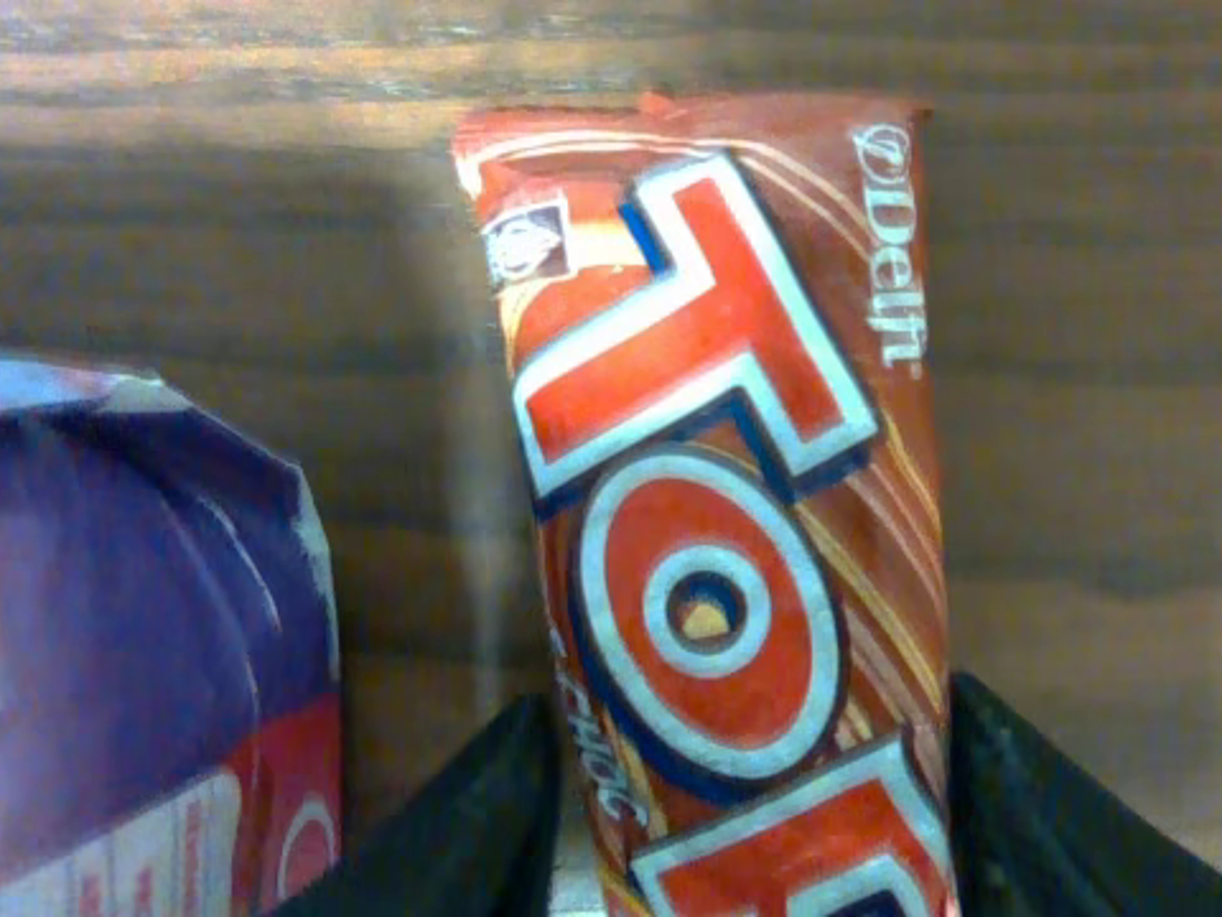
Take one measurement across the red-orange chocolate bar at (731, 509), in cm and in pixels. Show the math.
Actual size: about 3.4 cm
Edges: (538, 520), (935, 498)
Size in the image = sqrt((935 - 538)^2 + (520 - 498)^2) = 398 px
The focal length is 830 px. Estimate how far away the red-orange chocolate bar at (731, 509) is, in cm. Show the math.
Depth = focal length * actual size / size in the image = 830 * 3.4 / 398 = 7.1 cm
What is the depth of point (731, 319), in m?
0.071
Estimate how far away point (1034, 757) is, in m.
0.072
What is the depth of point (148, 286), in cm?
9.7
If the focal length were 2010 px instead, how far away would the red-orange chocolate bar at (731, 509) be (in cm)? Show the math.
Depth = focal length * actual size / size in the image = 2010 * 3.4 / 398 = 17.2 cm
